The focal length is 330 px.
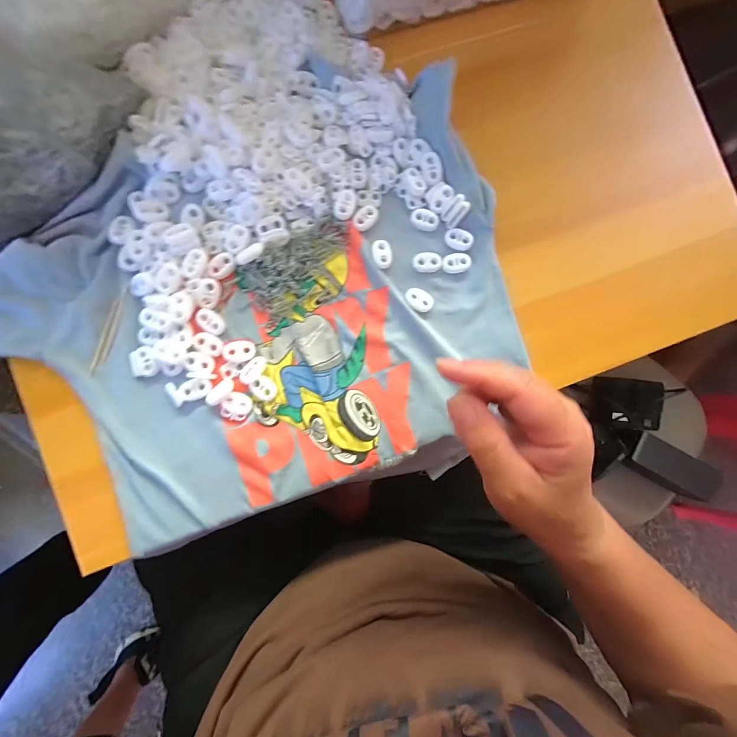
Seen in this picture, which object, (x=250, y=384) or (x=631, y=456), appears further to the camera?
(x=631, y=456)

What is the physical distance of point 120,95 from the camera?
23.3 centimetres

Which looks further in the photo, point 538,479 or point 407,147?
point 407,147

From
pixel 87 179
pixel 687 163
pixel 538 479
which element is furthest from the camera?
pixel 687 163

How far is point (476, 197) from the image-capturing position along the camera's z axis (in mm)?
256

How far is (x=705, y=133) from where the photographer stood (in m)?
0.29

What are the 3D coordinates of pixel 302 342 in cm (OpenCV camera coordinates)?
(-5.1, -2.0, 25.3)

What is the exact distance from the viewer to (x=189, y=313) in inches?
9.50

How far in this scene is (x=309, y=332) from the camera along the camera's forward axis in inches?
10.03

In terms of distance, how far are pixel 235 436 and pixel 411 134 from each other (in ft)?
0.87

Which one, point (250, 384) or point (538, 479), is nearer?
point (538, 479)

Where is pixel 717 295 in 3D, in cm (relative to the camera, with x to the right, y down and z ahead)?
(30.9, -6.5, 29.4)

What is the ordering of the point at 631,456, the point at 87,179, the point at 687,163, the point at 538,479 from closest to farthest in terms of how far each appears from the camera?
1. the point at 538,479
2. the point at 87,179
3. the point at 687,163
4. the point at 631,456

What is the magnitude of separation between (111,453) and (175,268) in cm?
14.0

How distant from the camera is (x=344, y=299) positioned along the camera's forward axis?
25.9cm

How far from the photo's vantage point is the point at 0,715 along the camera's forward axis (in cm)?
72.8

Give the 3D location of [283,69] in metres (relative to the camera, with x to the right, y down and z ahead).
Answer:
(-0.064, -0.225, 0.251)

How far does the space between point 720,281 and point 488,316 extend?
21.9 centimetres

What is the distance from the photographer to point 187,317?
0.789 feet

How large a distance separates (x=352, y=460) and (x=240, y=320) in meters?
0.14

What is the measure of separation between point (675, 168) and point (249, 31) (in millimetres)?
387

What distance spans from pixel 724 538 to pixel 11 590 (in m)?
1.41

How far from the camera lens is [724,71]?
2.938 ft
